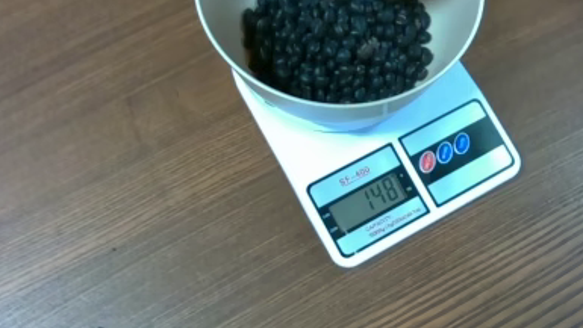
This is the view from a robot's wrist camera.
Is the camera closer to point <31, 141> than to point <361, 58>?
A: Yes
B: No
B

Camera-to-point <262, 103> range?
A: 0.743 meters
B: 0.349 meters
B

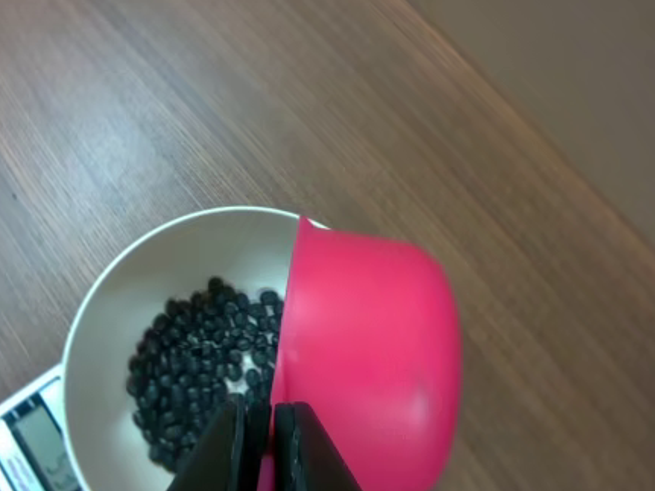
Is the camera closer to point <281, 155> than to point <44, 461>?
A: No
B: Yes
A

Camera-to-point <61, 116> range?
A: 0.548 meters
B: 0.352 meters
B

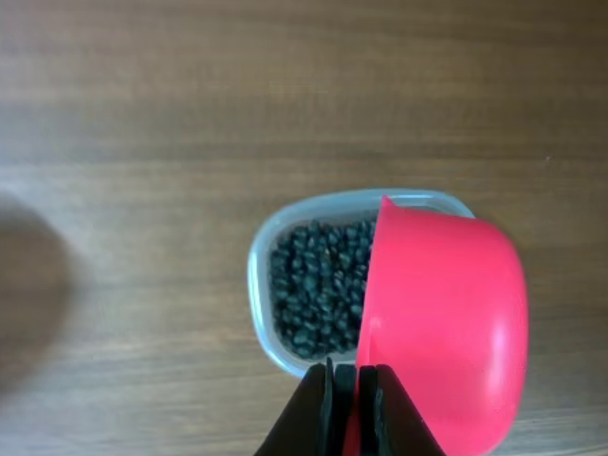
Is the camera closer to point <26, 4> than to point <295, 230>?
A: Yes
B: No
B

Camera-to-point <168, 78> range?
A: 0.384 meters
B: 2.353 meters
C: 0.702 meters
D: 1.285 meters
A

